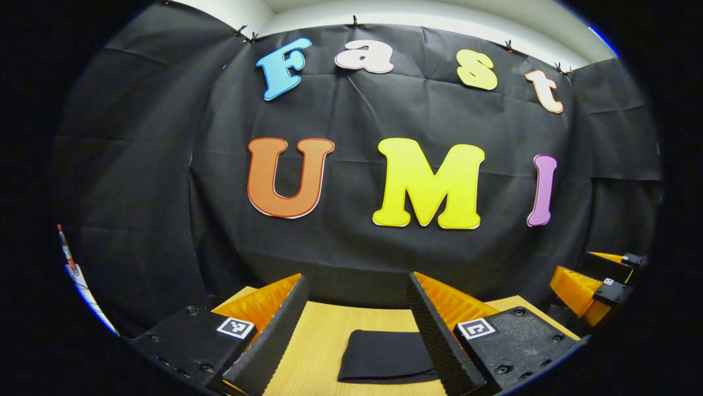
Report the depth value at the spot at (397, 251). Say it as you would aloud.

Sixty-one centimetres.

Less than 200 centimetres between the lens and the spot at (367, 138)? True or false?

True.

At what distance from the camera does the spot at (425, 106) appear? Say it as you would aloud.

Sixty-one centimetres.

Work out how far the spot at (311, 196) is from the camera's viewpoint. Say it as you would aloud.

Sixty-five centimetres.

